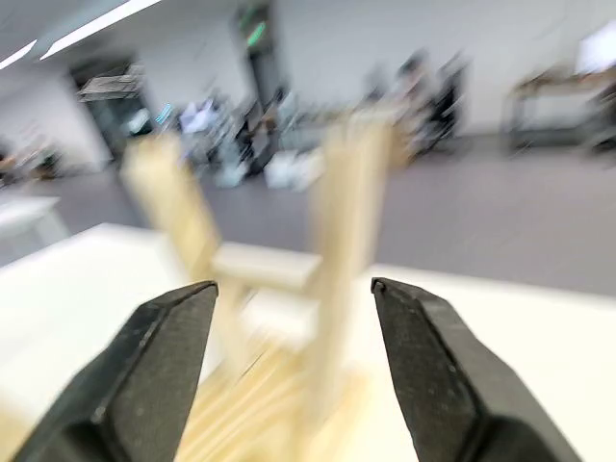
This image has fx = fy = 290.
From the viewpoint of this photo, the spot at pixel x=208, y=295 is 9.4 centimeters away.
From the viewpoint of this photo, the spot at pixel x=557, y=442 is 4.6 centimeters away.
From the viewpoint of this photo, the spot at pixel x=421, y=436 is 6.8 centimeters away.
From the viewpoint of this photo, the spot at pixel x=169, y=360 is 6.9 centimeters away.
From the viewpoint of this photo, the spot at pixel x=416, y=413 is 7.0 centimeters away.
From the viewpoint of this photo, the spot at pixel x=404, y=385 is 7.9 centimeters away.
